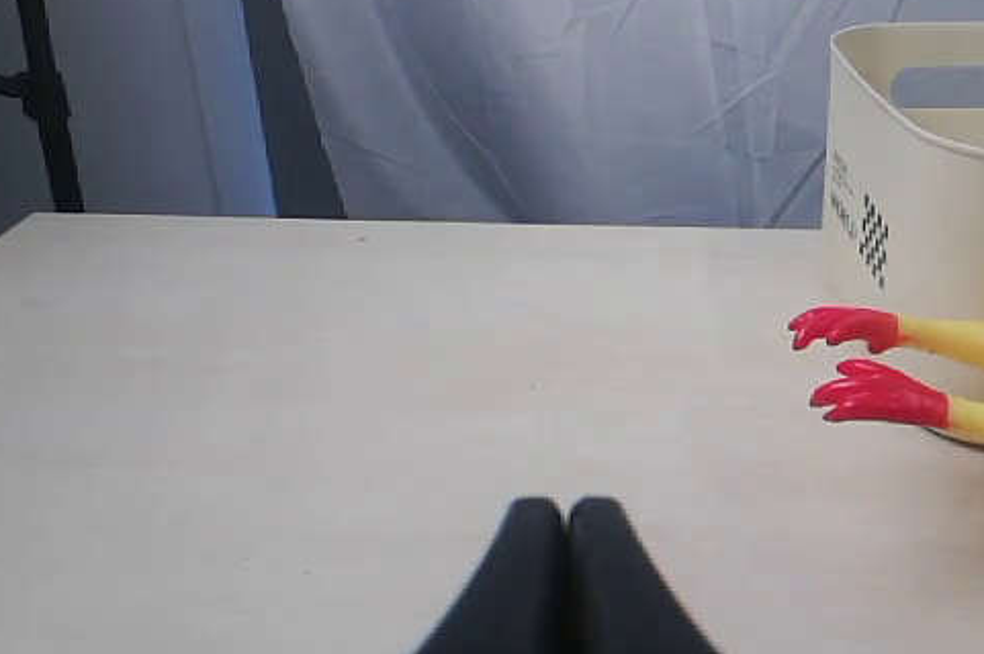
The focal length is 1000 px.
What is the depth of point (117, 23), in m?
1.014
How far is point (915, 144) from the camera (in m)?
0.427
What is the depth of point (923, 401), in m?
0.349
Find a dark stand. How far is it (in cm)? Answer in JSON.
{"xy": [39, 88], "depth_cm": 77.1}
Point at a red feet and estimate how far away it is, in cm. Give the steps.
Location: (872, 391)
Edges: (818, 389), (946, 396)
Size in the image = √((946 − 818)² + (396 − 389)²) = 128 px
True size ≈ 4.3 cm
Depth = focal length × true size / size in the image = 1000 × 4.3 / 128 = 33.6 cm
